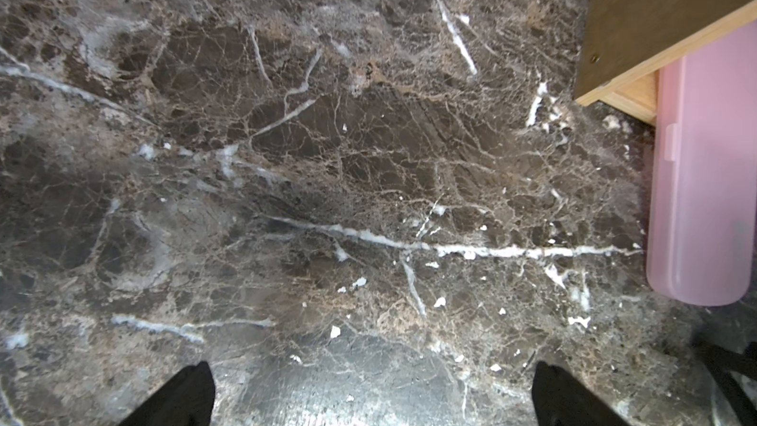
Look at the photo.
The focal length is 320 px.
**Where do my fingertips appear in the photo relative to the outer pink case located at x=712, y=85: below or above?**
The fingertips appear below the outer pink case located at x=712, y=85 in the photo.

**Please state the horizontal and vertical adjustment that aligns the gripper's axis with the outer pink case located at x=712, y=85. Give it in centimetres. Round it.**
Move the gripper 23 centimetres right and 5 centimetres up.

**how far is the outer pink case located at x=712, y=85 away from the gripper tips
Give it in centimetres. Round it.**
29 centimetres away.

